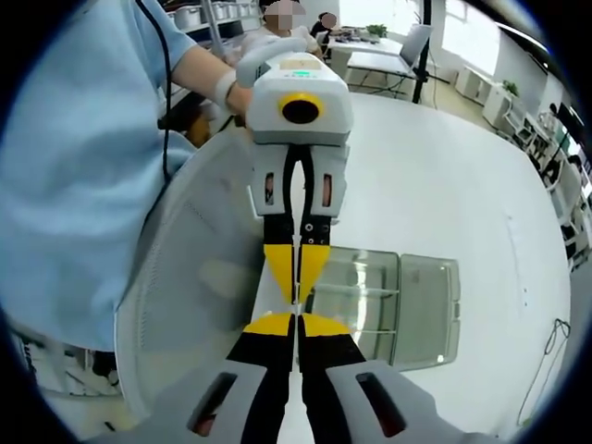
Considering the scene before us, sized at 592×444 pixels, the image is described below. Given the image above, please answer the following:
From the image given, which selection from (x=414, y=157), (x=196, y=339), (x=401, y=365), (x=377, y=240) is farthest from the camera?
(x=414, y=157)

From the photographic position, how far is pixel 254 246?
34.2cm

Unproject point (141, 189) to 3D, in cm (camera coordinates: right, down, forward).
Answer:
(-17.8, -4.3, 17.0)

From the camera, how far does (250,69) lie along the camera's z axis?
0.096 m

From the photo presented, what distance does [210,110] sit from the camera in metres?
1.567

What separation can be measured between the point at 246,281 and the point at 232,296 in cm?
3.7

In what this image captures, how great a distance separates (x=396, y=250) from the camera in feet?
0.941

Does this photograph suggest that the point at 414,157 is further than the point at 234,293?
Yes

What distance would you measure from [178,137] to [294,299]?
0.832 ft

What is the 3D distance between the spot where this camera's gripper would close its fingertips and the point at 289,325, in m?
0.036

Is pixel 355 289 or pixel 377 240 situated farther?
pixel 377 240

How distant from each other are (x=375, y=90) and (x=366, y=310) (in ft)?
7.862

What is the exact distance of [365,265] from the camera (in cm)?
28.2

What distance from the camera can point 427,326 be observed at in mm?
201

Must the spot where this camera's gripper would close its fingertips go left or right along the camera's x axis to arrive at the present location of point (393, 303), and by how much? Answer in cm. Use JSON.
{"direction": "right", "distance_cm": 12.4}

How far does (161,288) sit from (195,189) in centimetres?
14.2

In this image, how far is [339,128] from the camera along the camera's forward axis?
4.75 inches

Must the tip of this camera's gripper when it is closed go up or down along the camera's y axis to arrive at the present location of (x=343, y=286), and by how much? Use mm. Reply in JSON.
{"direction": "down", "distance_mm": 25}

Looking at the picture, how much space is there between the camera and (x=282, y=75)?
0.284 ft

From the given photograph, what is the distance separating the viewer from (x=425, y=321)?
20.5 centimetres

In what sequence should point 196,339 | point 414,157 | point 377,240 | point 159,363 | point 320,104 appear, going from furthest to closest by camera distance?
point 414,157, point 377,240, point 196,339, point 159,363, point 320,104

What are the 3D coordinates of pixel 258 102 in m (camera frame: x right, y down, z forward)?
(-0.024, -0.077, 0.102)

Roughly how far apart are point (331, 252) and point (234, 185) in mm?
181

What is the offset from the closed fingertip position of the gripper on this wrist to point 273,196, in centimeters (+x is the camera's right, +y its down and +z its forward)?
(-2.1, -8.4, 1.9)

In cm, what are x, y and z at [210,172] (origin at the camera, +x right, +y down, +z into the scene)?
(-12.5, -7.9, 25.9)

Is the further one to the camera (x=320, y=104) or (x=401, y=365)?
(x=401, y=365)

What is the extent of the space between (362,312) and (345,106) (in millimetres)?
252
